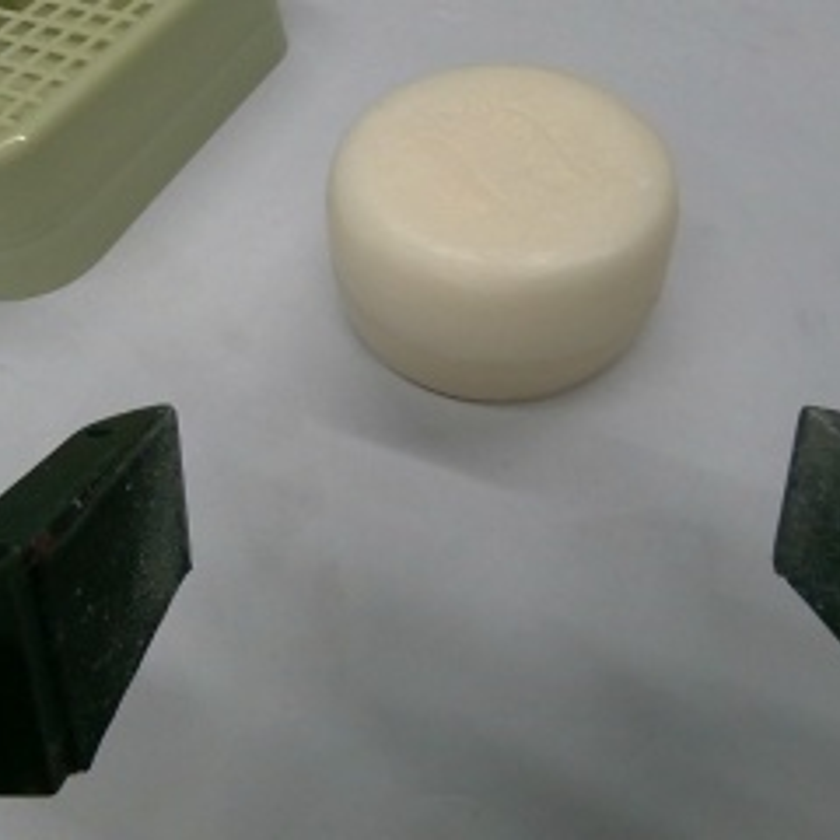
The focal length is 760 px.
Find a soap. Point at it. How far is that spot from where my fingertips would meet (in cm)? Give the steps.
Where the fingertips would meet: at (478, 463), depth ≈ 11.2 cm
Soap: at (502, 225), depth ≈ 12.6 cm
Forward = object depth - fingertip depth = 12.6 - 11.2 = 1.4 cm
Right of the fingertips ≈ 0.5 cm
Down from the fingertips ≈ -3.9 cm
Straight-line distance = √(forward² + right² + down²) = √(1.4² + 0.5² + (-3.9)²) = 4.2 cm
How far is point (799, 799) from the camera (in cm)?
11.3
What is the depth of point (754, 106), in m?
0.201
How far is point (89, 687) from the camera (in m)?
0.072
